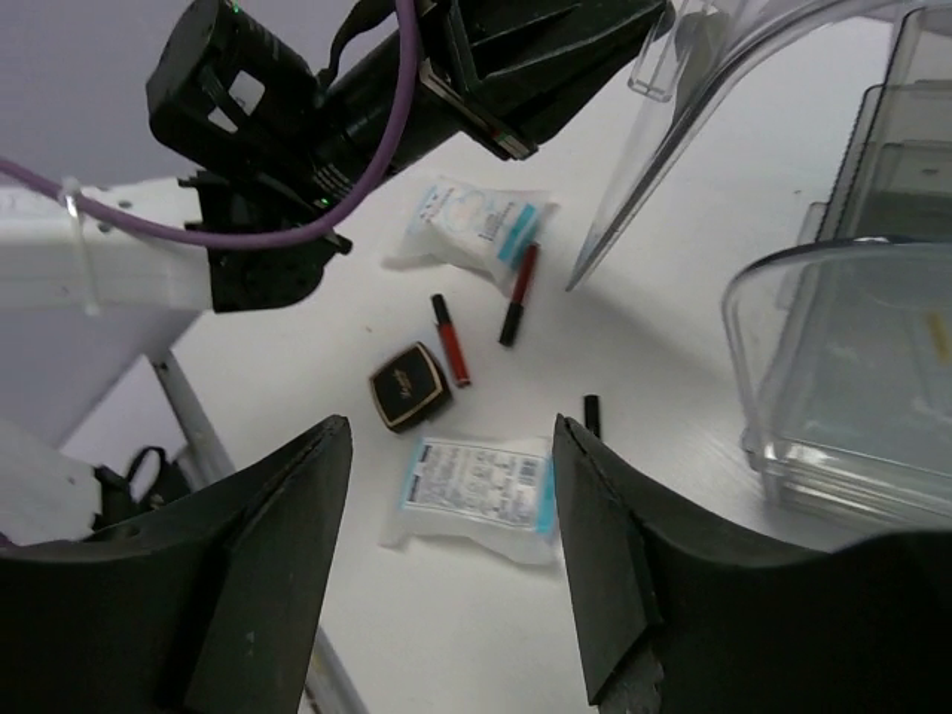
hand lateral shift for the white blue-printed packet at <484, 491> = 1.1 centimetres right
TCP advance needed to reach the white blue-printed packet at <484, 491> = 12.2 centimetres
